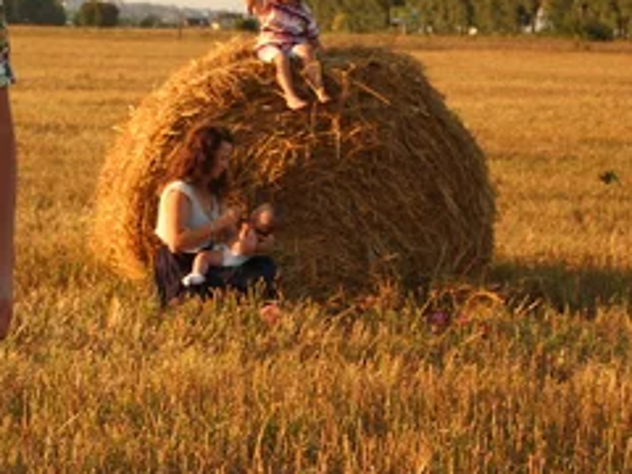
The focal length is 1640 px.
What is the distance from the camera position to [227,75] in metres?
9.87

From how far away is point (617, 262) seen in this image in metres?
11.2

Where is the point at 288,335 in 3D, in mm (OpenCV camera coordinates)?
(-139, 493, 8192)

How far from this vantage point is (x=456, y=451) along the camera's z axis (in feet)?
19.2

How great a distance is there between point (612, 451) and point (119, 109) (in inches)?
830

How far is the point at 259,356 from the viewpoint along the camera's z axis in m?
7.78

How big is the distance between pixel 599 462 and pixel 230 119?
4585mm

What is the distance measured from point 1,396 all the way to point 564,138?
53.5 feet

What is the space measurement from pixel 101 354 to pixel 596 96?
87.6 ft

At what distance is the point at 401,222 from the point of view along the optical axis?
9.85 m

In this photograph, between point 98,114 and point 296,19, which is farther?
point 98,114

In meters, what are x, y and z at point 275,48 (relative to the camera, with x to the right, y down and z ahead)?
(-0.24, -1.12, 9.73)

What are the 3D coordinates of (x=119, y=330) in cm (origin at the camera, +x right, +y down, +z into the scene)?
(-99, 47, 822)

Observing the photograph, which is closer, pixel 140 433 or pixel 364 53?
pixel 140 433

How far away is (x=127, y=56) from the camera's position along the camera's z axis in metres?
49.5

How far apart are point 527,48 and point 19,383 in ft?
214

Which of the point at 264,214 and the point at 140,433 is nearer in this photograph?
the point at 140,433

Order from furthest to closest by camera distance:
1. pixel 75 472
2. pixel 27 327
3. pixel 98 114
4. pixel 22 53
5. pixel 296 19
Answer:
pixel 22 53, pixel 98 114, pixel 296 19, pixel 27 327, pixel 75 472

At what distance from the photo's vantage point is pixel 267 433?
20.2 feet

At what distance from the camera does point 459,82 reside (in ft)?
126

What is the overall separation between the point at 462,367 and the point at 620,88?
30307mm

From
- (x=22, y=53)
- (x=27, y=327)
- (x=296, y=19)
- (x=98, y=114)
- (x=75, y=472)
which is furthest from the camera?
(x=22, y=53)

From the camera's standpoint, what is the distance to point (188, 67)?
33.4 ft
